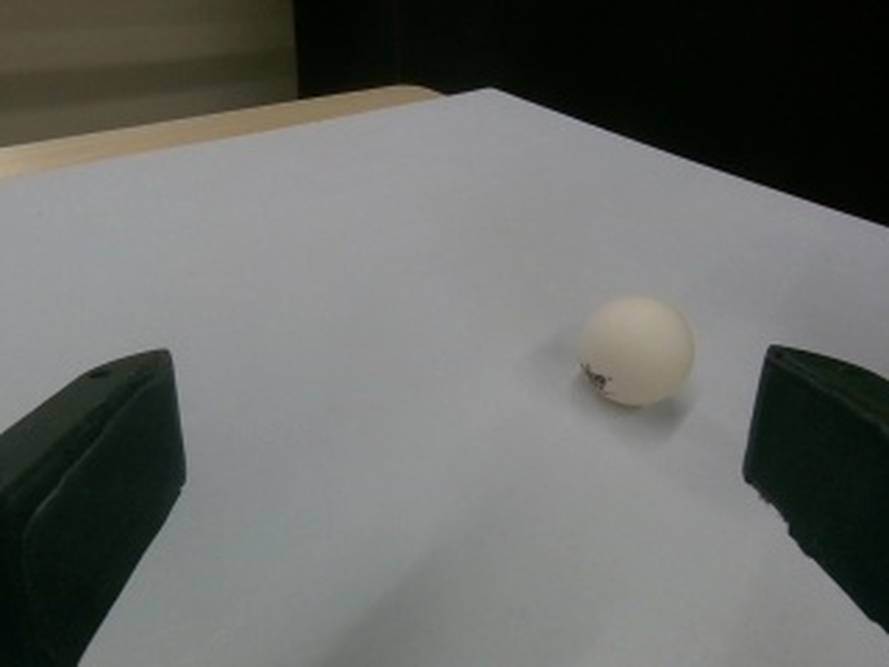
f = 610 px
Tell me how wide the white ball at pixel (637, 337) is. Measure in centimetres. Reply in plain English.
Close to 4 cm.
